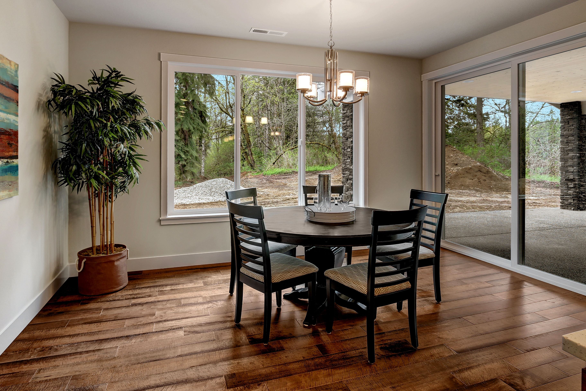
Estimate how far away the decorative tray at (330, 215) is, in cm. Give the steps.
Opposite edges: (305, 214), (355, 214)
Real size ≈ 37.3 cm
Apparent size = 355 - 305 = 50 px
Focal length ≈ 350 px
Distance = focal length · real size / apparent size = 350 · 37.3 / 50 = 261.1 cm
